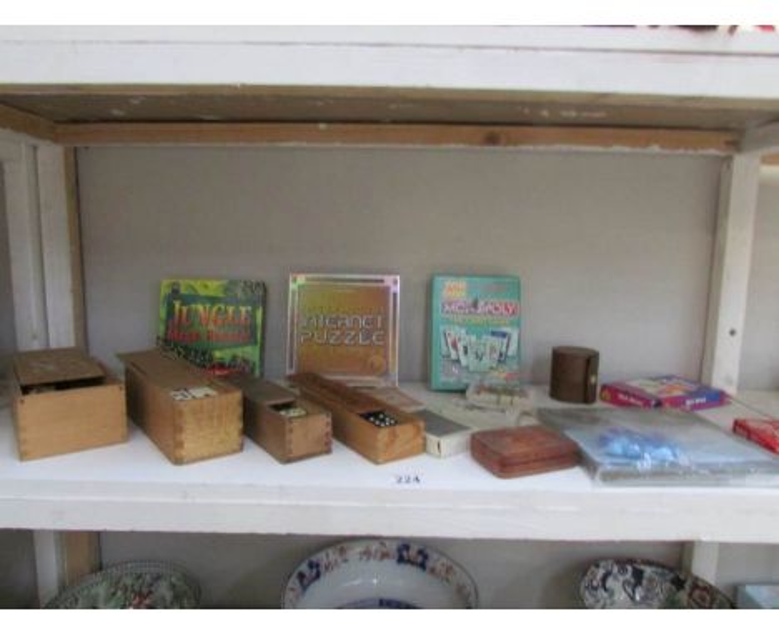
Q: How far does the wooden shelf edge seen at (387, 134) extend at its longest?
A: 0.936 meters
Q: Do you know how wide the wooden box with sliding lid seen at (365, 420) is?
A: 0.063 meters
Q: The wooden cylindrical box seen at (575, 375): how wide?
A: 0.061 meters
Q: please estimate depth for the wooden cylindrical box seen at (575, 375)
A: 1.087 meters
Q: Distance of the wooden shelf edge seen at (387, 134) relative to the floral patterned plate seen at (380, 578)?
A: 0.654 meters
